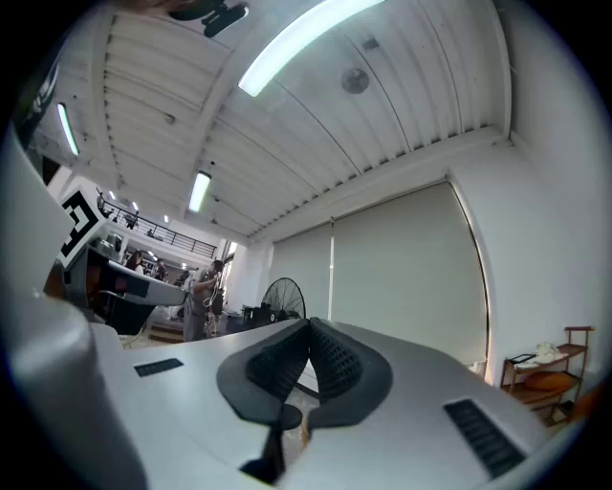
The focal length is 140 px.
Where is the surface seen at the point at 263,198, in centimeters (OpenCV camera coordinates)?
(-92.0, -92.4, 289.4)

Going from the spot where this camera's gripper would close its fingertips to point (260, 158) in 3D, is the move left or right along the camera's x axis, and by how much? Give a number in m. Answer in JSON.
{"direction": "left", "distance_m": 0.722}

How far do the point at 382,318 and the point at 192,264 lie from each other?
10.259 metres

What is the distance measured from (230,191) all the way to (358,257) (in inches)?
108.58

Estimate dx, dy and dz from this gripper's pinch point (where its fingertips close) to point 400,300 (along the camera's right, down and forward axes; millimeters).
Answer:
(1113, 643, 1369)

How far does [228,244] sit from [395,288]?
321.71 inches

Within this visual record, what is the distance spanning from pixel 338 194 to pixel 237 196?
2.105 meters

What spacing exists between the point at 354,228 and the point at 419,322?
1.616m

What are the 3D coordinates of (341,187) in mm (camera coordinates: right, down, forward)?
(603, -965, 2384)

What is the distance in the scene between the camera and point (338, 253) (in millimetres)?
2367

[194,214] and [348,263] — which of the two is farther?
[194,214]

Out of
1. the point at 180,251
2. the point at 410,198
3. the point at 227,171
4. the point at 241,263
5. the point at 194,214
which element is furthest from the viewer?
the point at 180,251

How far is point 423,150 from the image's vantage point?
4.905 feet

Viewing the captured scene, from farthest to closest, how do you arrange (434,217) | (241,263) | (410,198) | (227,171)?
1. (241,263)
2. (227,171)
3. (410,198)
4. (434,217)

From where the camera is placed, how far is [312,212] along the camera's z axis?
9.184ft

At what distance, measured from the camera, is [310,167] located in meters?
2.140

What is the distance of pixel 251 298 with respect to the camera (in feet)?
11.439

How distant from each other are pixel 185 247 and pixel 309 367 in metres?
9.749

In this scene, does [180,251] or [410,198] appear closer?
[410,198]

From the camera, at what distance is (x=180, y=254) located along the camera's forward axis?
7243mm

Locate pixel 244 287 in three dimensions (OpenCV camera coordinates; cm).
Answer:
(-187.3, 134.4, 399.9)

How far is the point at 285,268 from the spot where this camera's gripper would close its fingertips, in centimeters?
319.3

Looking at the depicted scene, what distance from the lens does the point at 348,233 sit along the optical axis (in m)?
2.364

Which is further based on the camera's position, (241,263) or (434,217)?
(241,263)

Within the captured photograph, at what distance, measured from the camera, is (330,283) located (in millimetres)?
2250

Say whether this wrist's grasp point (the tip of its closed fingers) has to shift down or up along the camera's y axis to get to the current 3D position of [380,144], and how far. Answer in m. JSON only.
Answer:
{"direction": "up", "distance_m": 1.410}

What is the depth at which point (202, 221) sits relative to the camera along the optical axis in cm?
367.7
